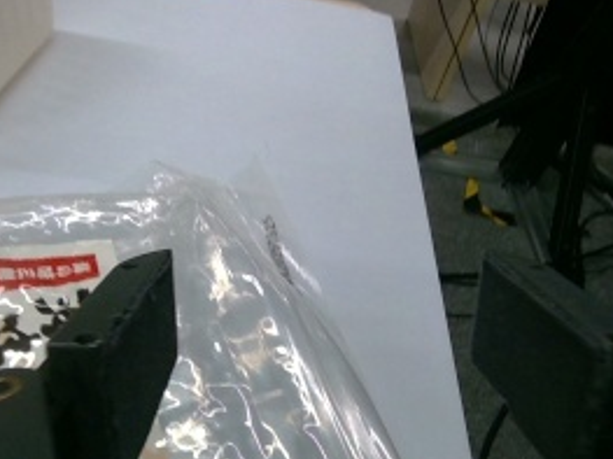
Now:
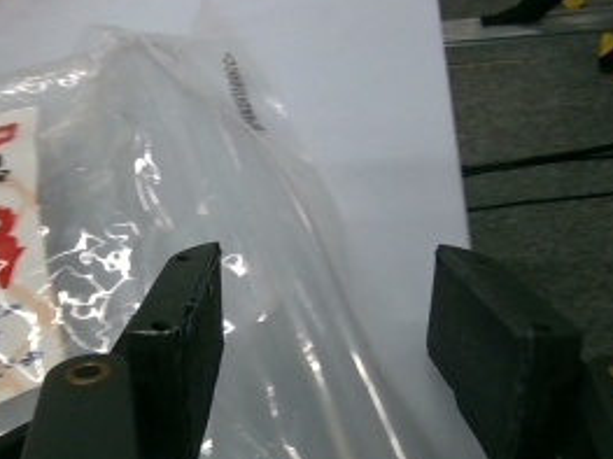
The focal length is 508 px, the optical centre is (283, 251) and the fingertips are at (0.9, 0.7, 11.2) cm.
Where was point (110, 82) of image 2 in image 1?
[179, 230]
